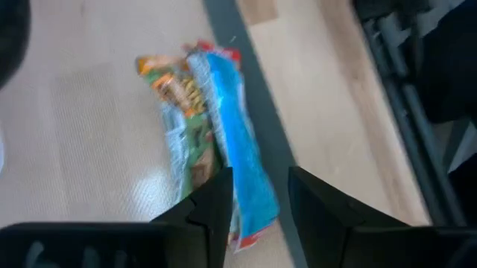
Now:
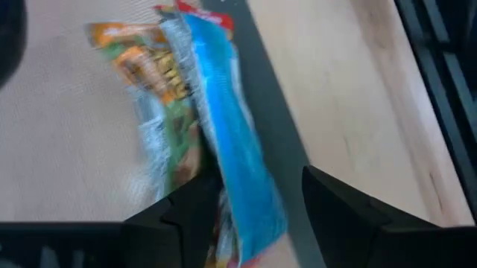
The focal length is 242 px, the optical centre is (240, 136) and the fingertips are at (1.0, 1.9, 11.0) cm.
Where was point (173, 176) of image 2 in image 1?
[191, 171]
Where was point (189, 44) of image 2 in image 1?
[208, 73]
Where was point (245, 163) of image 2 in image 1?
[246, 162]
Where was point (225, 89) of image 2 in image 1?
[233, 107]
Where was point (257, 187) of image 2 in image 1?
[255, 179]
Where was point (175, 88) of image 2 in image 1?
[196, 106]
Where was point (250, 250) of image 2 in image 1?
[248, 228]
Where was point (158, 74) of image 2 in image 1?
[184, 95]
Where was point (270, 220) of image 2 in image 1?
[264, 207]
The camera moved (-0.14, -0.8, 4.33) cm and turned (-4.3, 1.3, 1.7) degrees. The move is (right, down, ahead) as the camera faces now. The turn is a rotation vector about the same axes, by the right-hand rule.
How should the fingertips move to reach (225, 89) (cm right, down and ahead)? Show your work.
In image 1: (233, 107)
Lens distortion: small
Corrected for the turn = (233, 107) rotated by (4.3, -1.3, -1.7) degrees = (226, 89)
Parallax in x = 226 − 225 = 1 px, too small to triangulate
Estimated depth ≈ 11.2 cm
Right of the camera = (x − centre x) × depth ÷ focal length = (225 − 240) × 11.2 ÷ 242 = -0.7 cm
Down from the camera = (y − centre y) × depth ÷ focal length = (89 − 136) × 11.2 ÷ 242 = -2.2 cm
From the fingertips = (right, down, depth) − fingertips = (-0.7, -2.2, 11.2) − (1.0, 1.9, 11.0) = (-1.7, -4.1, 0.2) cm
If I closed now, would that point be between the fingertips? no
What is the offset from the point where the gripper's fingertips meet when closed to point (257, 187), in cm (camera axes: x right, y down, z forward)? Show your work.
In image 1: (255, 179)
Lens distortion: small
Corrected for the turn = (255, 179) rotated by (4.3, -1.3, -1.7) degrees = (250, 160)
Parallax in y = 160 − 187 = -27 px
Pixels from centre = 160 − 136 = 24 px
Depth = (focal length × move down − pixels from centre × move ahead) ÷ parallax = (242 × (-0.8) − 24 × 4.33) ÷ (-27) = (-193.6 − 103.92) ÷ (-27) = -297.52 ÷ (-27) = 11.0 cm
Right of the camera = (x − centre x) × depth ÷ focal length = (257 − 240) × 11.0 ÷ 242 = 0.8 cm
Down from the camera = (y − centre y) × depth ÷ focal length = (187 − 136) × 11.0 ÷ 242 = 2.3 cm
From the fingertips = (right, down, depth) − fingertips = (0.8, 2.3, 11.0) − (1.0, 1.9, 11.0) = (-0.2, 0.4, 0.0) cm
If I closed now, would that point be between the fingertips? yes
